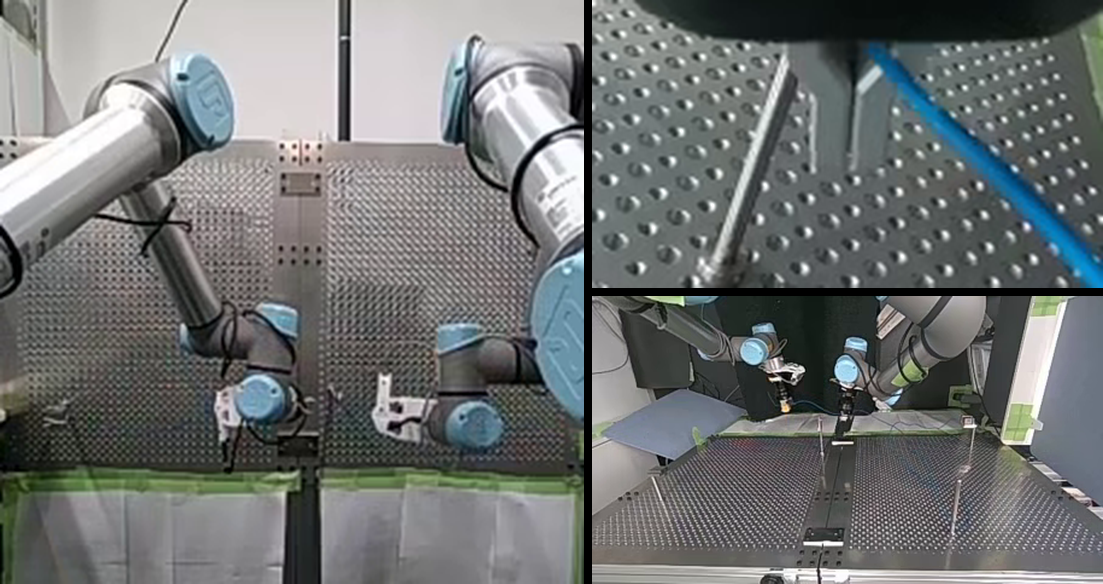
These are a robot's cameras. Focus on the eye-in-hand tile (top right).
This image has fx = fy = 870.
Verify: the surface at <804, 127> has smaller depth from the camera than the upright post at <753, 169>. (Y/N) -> N
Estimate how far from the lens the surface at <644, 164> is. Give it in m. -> 0.348
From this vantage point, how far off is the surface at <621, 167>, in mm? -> 342
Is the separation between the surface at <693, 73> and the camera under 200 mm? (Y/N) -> N
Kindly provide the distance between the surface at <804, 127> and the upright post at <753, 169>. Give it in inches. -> 4.6
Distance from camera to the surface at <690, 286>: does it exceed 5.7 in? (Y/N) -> Y
